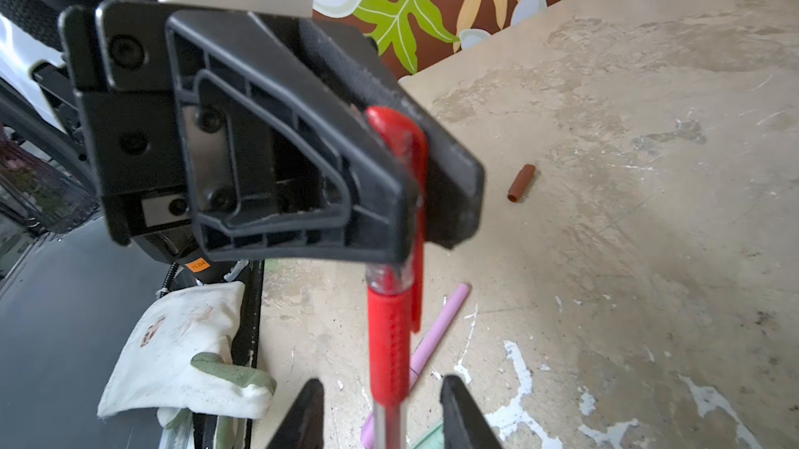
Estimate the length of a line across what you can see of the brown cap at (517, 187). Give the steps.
True span ≈ 4.4 cm
Edge pixels: (510, 201), (531, 164)
Apparent span = √((531 − 510)² + (201 − 164)²) = 43 px
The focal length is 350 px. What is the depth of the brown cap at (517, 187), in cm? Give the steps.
Distance from the camera = focal length × true span ÷ apparent span = 350 × 4.4 ÷ 43 = 35.8 cm
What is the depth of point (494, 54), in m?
0.538
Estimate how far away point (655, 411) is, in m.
0.204
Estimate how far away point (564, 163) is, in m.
0.348
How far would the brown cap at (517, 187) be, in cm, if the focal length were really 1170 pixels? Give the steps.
Distance from the camera = focal length × true span ÷ apparent span = 1170 × 4.4 ÷ 43 = 119.7 cm
